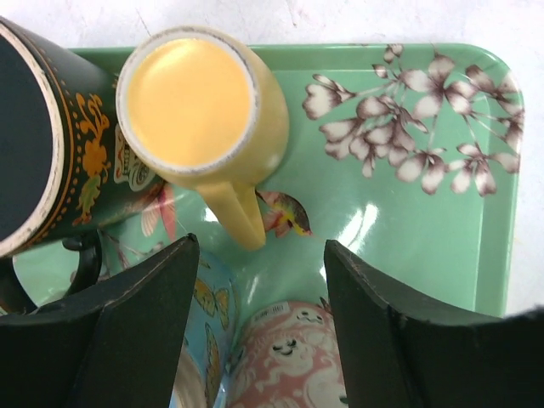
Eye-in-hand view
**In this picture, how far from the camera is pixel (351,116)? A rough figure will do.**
9 in

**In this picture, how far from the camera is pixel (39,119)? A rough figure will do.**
5 in

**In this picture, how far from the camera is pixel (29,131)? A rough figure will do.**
5 in

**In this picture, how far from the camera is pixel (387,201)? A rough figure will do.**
9 in

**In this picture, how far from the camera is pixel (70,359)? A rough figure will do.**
2 in

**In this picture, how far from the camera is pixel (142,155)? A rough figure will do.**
5 in

